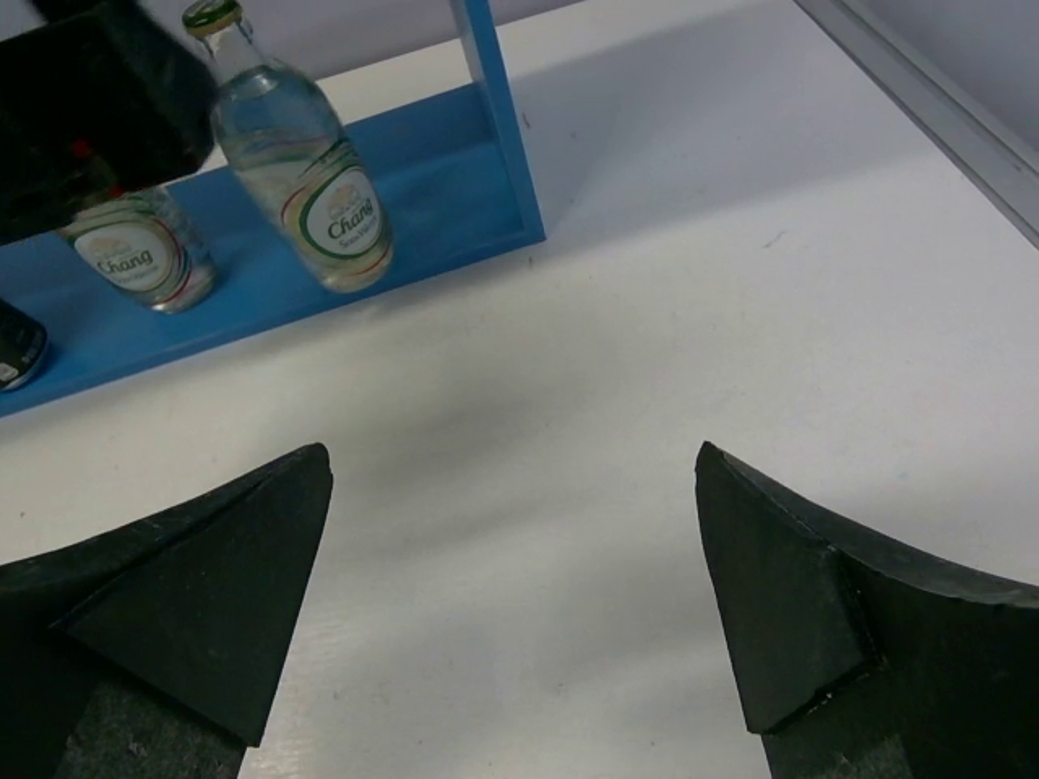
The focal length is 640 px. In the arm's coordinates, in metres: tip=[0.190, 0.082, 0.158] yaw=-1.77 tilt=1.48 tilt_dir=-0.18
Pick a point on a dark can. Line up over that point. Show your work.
Dark can: at (23, 336)
Where the gripper would land: (601, 633)
Gap right in the picture ≈ -0.369 m
Gap up in the picture ≈ 0.194 m
Picture right, in the arm's axes = (cos(yaw), sin(yaw)) = (cos(-1.77), sin(-1.77)) = (-0.198, -0.980)
Picture up, in the arm's axes = (-sin(yaw), cos(yaw)) = (0.980, -0.198)
Move = gap right * picture right + gap up * picture up = -0.369 * (-0.198, -0.980) + 0.194 * (0.980, -0.198) = (0.263, 0.323) m
Target = tip + move = (0.190, 0.082) + (0.263, 0.323) = (0.453, 0.405) m
Distance to move = sqrt(0.263^2 + 0.323^2) = 0.417 m
Lined up already (within 0.02 m)? 0.417 >= 0.02, so no
